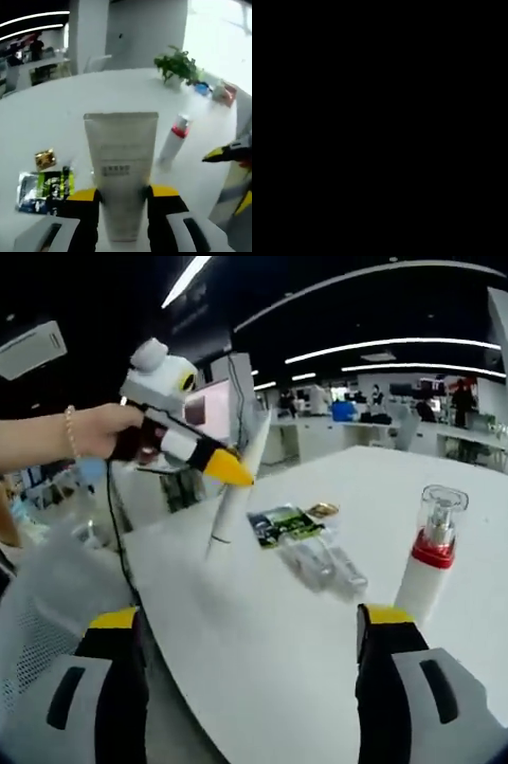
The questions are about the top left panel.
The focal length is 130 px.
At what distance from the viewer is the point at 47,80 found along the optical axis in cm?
271.6

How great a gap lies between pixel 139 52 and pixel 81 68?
57.76 inches

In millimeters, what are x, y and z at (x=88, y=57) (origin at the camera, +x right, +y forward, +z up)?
(-826, 2485, 1573)

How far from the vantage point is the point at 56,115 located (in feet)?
1.56

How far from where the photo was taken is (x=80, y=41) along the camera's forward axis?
6.905 ft

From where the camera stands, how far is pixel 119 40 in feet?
9.44

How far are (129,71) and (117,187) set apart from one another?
1.24 meters

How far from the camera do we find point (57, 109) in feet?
1.67

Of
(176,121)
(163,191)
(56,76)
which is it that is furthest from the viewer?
(56,76)

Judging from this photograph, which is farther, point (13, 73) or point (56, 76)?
point (56, 76)

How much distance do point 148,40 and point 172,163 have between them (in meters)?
2.95

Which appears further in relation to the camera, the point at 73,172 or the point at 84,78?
the point at 84,78

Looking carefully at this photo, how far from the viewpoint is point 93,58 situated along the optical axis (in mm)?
1025

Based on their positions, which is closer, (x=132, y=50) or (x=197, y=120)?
(x=197, y=120)

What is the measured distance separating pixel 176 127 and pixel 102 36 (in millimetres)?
3063

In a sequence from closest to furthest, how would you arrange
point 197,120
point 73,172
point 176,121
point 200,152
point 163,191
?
point 163,191, point 176,121, point 73,172, point 200,152, point 197,120

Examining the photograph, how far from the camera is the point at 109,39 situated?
3.06 meters

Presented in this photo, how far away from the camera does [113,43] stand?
3045 millimetres

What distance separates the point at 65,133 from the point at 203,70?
1.85m

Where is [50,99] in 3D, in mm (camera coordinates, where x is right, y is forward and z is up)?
(-406, 579, 146)

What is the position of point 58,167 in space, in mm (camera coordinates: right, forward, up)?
(-178, 289, -110)

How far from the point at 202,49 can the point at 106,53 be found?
2.79 metres

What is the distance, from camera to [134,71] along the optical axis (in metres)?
1.24
